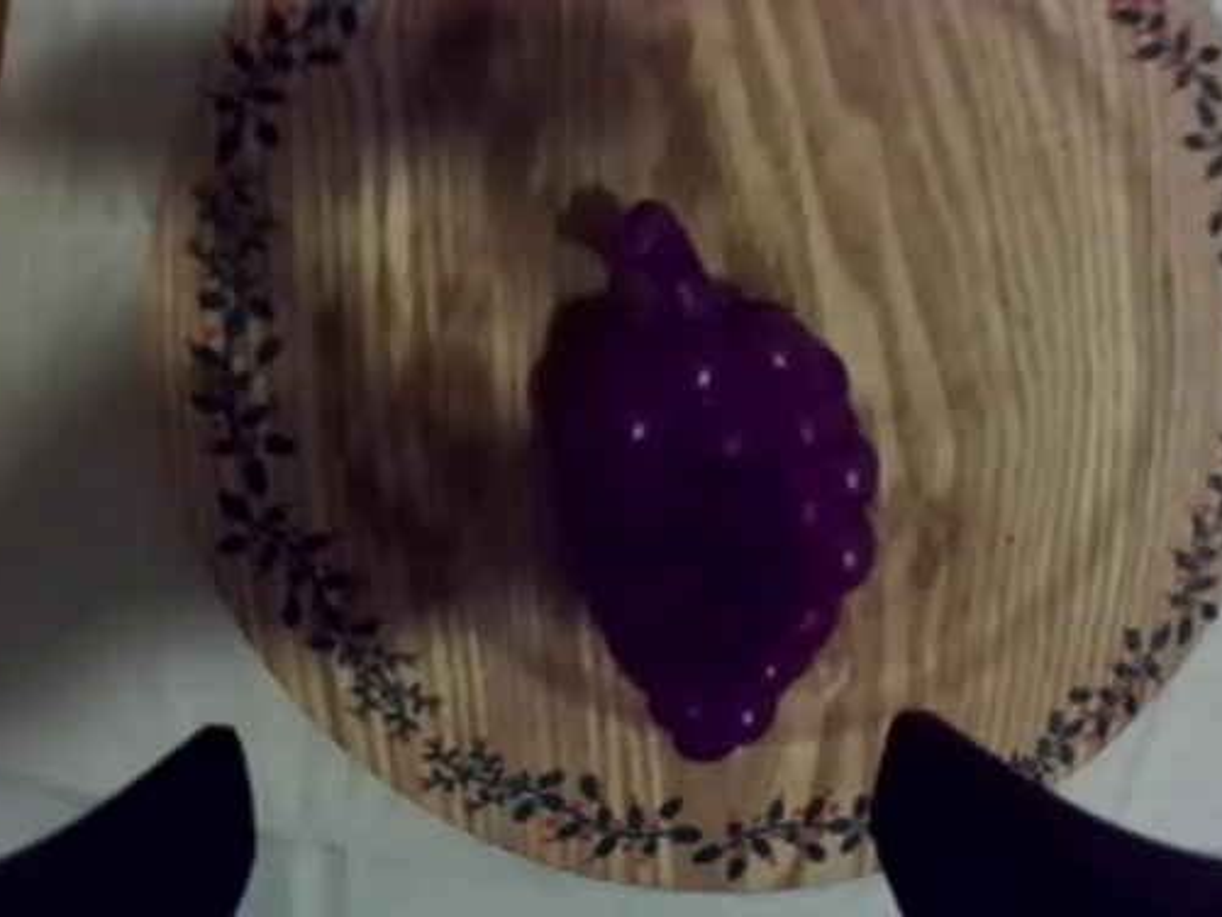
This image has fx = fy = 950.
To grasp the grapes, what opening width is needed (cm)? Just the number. 8.7
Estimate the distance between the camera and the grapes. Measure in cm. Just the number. 23.1
